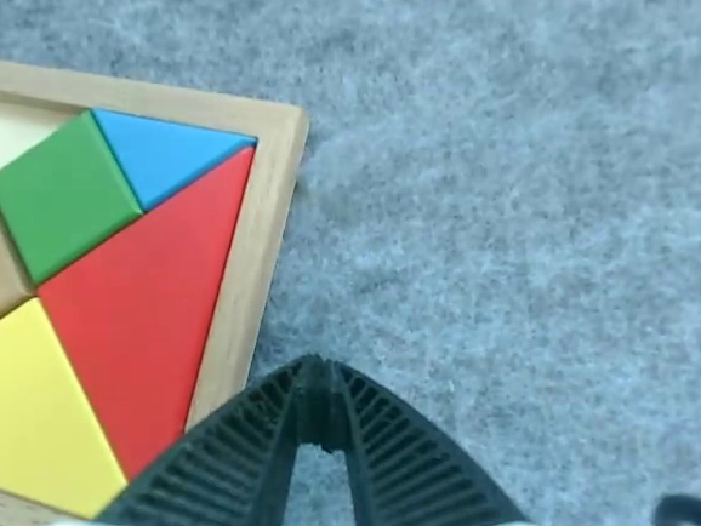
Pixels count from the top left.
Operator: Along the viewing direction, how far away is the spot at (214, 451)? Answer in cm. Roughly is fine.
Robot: 9cm.
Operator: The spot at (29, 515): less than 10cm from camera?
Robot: No.
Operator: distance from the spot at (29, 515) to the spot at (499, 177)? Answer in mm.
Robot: 143mm.
